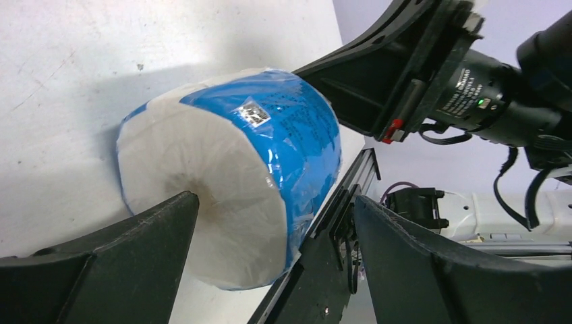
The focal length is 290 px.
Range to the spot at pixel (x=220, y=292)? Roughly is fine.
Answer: around 9 in
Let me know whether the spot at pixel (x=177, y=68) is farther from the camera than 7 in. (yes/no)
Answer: yes
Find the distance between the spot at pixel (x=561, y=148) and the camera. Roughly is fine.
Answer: around 8 in
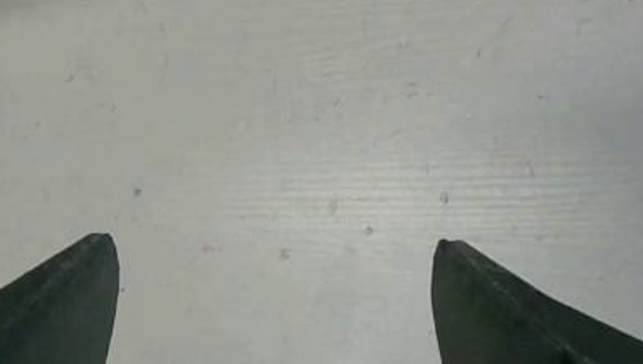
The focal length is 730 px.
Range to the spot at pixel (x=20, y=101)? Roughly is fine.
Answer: around 17 in
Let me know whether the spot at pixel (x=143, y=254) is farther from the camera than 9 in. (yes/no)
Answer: yes
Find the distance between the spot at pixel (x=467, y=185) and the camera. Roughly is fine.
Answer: around 13 in
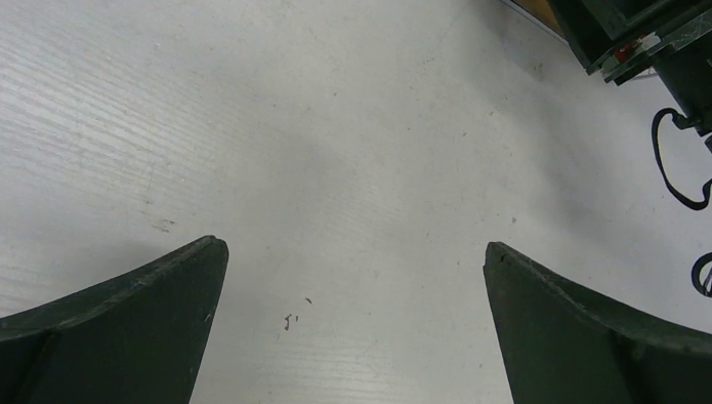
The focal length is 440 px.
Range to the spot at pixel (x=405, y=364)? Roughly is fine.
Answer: around 11 in
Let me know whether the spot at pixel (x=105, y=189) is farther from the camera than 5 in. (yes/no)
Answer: yes
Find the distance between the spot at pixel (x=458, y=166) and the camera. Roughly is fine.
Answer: around 12 in
